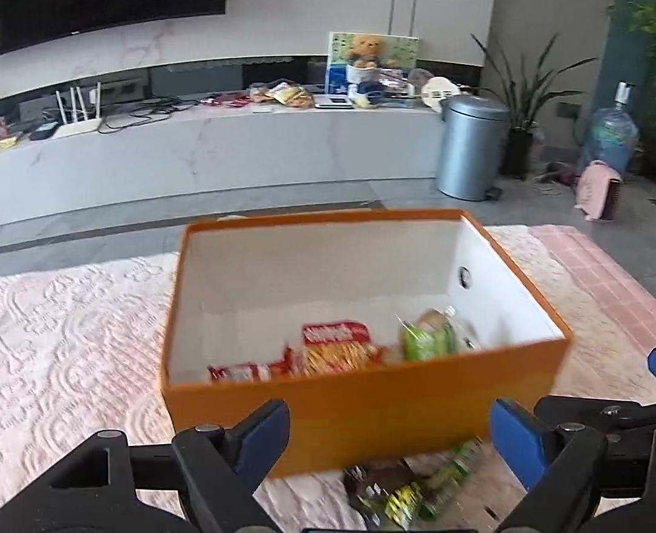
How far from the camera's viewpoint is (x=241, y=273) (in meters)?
0.463

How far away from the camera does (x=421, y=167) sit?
6.108ft

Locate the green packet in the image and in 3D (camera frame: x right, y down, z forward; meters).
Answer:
(456, 470), at (0.095, 0.155, 0.308)

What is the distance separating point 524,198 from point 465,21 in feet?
2.853

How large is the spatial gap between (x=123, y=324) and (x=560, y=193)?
1977mm

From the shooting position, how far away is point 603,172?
1580 mm

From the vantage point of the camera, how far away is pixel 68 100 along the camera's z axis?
1575 millimetres

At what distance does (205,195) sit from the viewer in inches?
67.96

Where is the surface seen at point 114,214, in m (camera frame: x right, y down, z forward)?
(-0.832, -0.210, 1.606)

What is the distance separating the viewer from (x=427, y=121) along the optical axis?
1.750m

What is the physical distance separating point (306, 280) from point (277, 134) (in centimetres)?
132.3

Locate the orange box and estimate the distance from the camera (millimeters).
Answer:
(364, 410), 291 millimeters

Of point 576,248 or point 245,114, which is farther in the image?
point 245,114

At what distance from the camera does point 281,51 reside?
1734mm

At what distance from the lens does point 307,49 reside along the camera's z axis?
175.5 cm

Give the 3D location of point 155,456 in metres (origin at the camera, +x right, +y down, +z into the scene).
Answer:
(-0.040, 0.041, 0.089)

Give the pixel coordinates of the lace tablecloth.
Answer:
(43, 331)

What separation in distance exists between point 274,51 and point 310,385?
1.768 m

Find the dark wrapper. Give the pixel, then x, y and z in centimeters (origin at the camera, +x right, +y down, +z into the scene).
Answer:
(387, 490), at (3.8, 15.6, 28.4)

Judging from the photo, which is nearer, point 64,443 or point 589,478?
point 589,478

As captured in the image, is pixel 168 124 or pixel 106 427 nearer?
pixel 106 427
